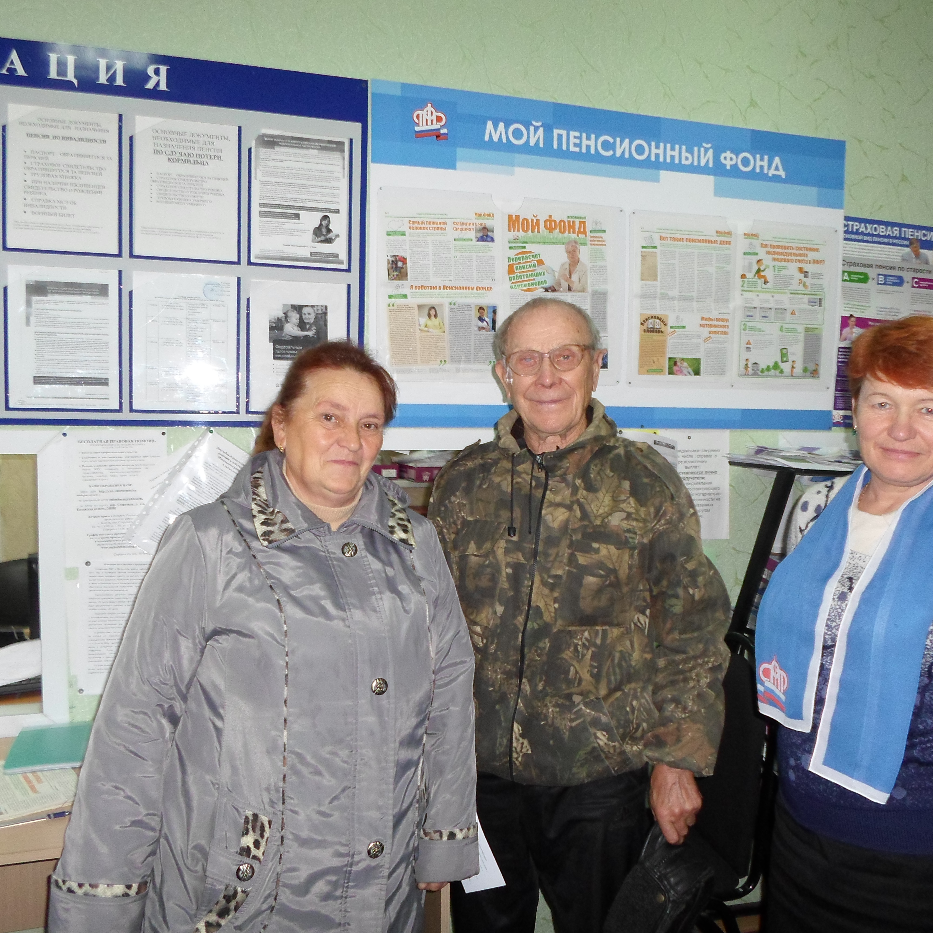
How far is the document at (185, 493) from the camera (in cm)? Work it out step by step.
Edge pixels: (126, 537), (235, 445)
Real size ≈ 31.7 cm
Size in pixels = sqrt((235 - 126)^2 + (537 - 445)^2) = 143 px
Focal length ≈ 900 px
Depth = focal length * real size / size in pixels = 900 * 31.7 / 143 = 199.5 cm
